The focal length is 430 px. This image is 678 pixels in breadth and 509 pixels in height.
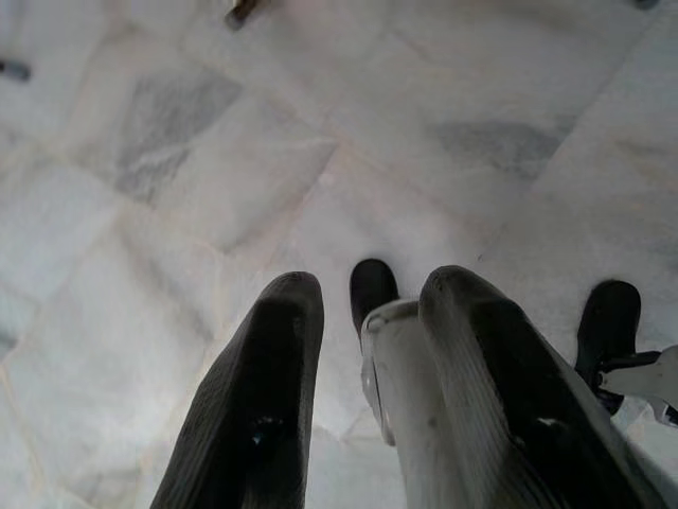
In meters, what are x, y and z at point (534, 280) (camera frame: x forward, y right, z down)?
(0.632, 0.283, 0.036)

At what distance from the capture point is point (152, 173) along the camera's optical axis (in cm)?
68.7

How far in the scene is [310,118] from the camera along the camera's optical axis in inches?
26.53

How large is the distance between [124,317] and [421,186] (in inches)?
20.10

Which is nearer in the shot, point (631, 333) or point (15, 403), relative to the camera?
point (631, 333)

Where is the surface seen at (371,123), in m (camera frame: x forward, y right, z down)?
(0.665, 0.045, -0.204)

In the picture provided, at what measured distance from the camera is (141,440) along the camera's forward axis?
0.679m

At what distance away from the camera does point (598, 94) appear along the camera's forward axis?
641 mm

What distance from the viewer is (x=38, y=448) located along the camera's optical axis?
2.276 feet

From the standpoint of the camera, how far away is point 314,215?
0.662 metres

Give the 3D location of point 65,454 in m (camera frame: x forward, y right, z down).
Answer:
(0.690, -0.444, 0.318)

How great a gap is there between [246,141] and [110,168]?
228mm

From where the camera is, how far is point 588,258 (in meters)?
0.627

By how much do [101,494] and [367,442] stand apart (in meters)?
0.434

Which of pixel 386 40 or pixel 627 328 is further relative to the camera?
pixel 386 40

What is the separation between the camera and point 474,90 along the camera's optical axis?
0.656 metres

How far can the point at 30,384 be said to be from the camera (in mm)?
698

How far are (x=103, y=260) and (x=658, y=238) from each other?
847 mm

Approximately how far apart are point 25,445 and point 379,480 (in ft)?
1.871

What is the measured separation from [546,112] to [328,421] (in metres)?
0.568
